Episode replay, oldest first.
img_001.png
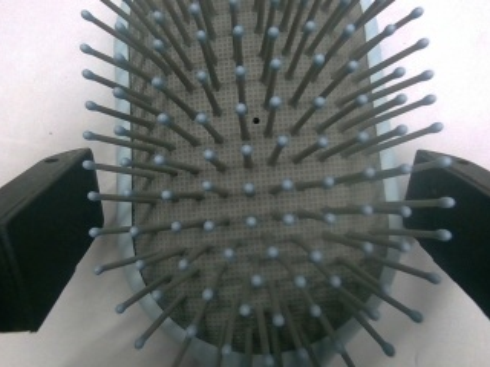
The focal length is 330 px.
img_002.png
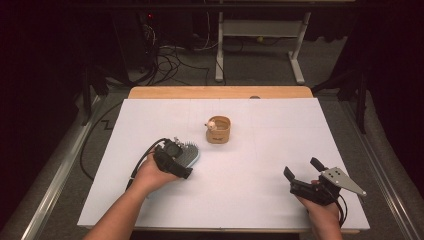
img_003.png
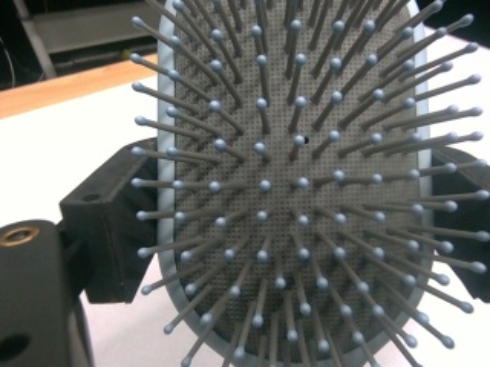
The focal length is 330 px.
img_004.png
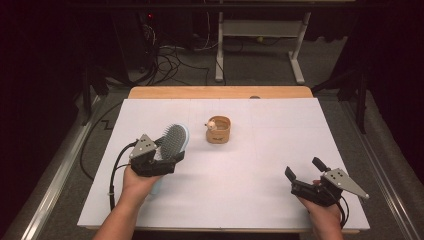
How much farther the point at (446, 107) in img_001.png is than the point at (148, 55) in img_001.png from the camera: 3.3 cm.
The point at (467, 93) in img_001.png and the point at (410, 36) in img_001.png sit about 2.5 cm from each other.
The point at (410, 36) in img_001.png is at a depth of 10.5 cm.
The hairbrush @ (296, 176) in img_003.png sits 9.2 cm from the camera.
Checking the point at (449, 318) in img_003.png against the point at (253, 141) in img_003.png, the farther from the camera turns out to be the point at (449, 318) in img_003.png.
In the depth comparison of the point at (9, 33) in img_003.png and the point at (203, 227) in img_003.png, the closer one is the point at (203, 227) in img_003.png.
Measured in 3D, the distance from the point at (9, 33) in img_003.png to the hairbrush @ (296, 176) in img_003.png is 165.5 cm.
